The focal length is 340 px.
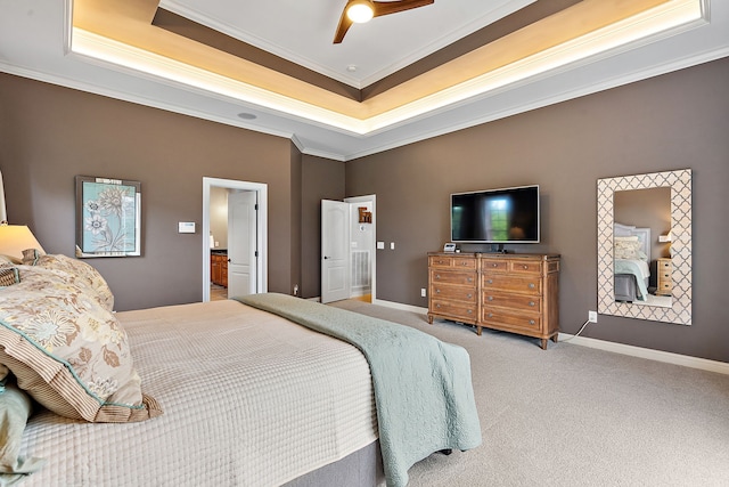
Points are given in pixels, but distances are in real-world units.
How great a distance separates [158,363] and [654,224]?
13.8ft

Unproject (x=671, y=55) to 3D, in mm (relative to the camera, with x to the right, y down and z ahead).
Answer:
(2814, -1723, 3109)

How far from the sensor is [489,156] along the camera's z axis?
15.2ft

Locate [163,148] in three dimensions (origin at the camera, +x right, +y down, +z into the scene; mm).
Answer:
(-2468, -1161, 4164)

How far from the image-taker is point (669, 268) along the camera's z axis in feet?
10.6

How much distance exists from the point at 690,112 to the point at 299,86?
4136 mm

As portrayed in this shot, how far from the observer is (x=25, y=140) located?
335cm

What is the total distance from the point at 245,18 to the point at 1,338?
3.38 m

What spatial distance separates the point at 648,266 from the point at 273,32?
174 inches

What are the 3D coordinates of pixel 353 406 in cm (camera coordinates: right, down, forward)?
(-5, 68, 142)

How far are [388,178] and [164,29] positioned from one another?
3.68 m

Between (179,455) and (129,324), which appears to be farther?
(129,324)

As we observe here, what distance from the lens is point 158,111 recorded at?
13.5 feet

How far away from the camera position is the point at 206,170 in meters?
4.51

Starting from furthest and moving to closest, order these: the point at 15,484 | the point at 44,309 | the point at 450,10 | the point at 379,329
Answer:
the point at 450,10
the point at 379,329
the point at 44,309
the point at 15,484

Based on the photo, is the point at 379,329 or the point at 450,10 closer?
the point at 379,329

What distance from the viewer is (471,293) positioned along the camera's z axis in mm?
4266

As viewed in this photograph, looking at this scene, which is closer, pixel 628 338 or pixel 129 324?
pixel 129 324

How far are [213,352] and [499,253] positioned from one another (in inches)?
136

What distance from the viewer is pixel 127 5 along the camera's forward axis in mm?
2834

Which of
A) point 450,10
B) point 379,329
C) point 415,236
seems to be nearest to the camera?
point 379,329

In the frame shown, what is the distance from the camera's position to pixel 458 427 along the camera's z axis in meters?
1.70

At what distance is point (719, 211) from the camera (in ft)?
9.93
